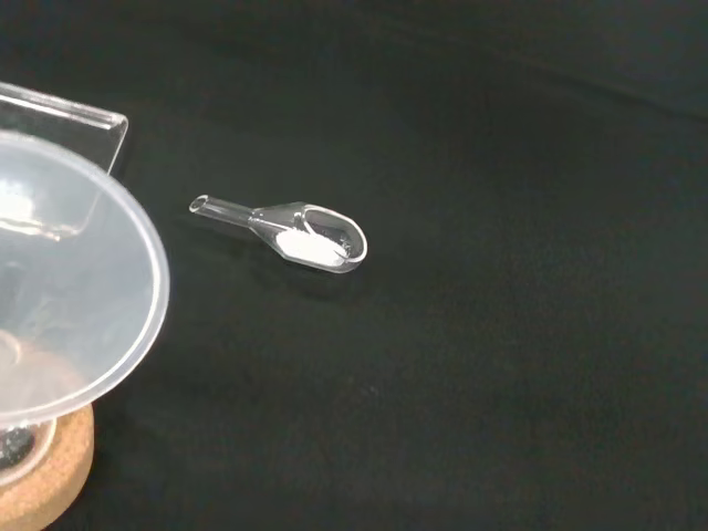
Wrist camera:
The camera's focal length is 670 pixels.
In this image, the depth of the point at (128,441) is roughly 312 mm.
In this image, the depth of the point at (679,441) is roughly 411 mm.
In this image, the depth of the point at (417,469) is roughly 348 mm.
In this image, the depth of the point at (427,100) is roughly 534 mm.
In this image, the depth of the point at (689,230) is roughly 541 mm.
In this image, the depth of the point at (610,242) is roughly 501 mm.
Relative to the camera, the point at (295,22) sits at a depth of 538 mm.
